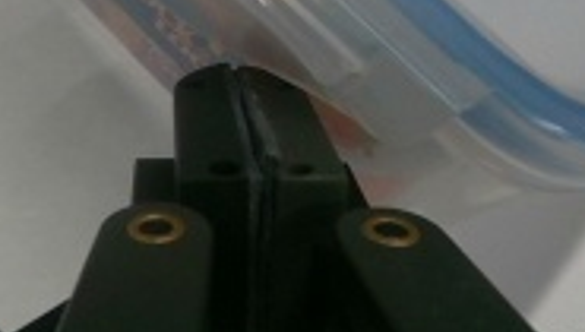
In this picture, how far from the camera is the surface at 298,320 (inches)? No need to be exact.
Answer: 3in.
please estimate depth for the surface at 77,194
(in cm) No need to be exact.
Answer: 12cm.
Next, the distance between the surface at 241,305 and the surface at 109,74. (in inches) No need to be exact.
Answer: 3in.
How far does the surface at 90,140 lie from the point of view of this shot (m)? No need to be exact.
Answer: 0.12m.
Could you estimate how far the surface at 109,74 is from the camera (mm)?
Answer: 132mm.
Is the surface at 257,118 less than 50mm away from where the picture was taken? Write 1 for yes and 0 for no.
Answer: 0
